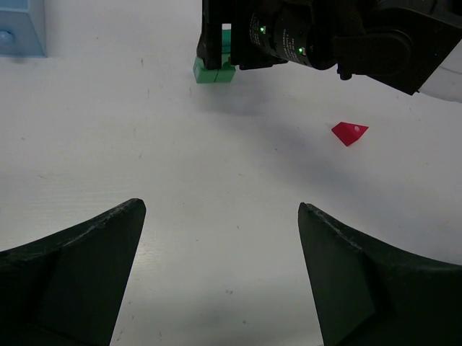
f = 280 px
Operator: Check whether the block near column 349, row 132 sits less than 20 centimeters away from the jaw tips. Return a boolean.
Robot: false
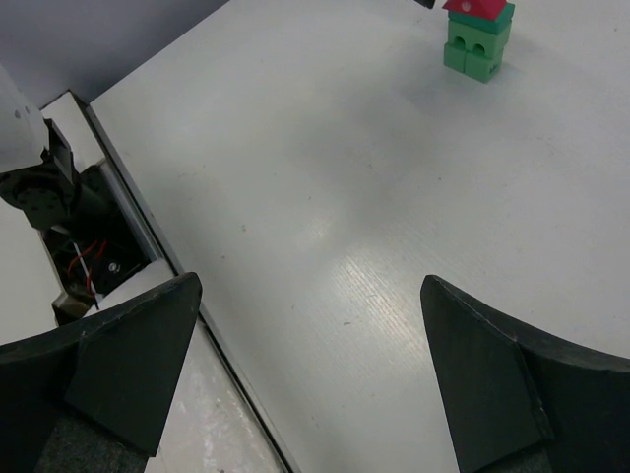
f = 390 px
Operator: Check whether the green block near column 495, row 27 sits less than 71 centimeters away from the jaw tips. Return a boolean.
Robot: true
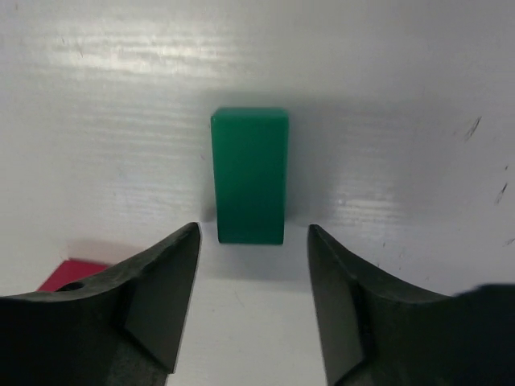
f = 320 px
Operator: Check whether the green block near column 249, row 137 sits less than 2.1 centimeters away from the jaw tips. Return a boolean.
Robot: false
